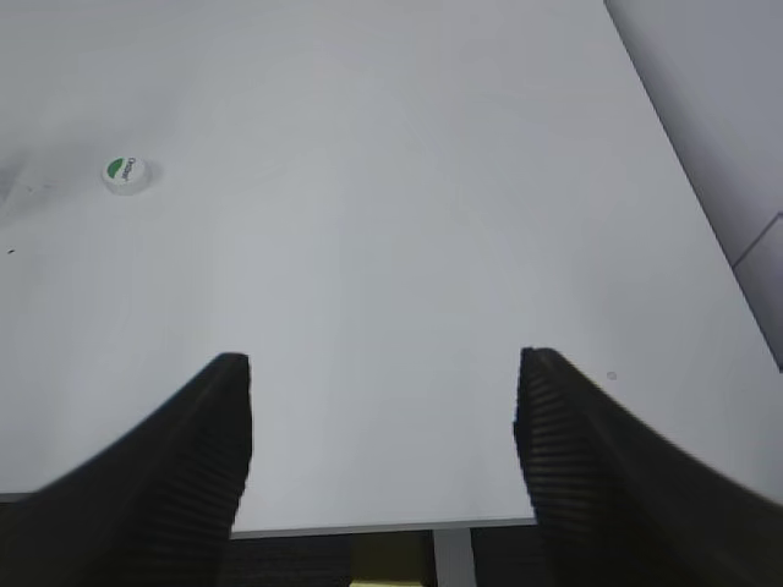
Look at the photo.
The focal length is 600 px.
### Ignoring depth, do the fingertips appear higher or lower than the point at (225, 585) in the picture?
higher

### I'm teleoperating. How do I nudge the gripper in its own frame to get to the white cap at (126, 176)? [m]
0.186 m to the left, 0.047 m down and 0.339 m forward

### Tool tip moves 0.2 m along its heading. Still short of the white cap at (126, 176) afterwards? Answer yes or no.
yes

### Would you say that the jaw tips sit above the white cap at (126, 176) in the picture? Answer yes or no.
no

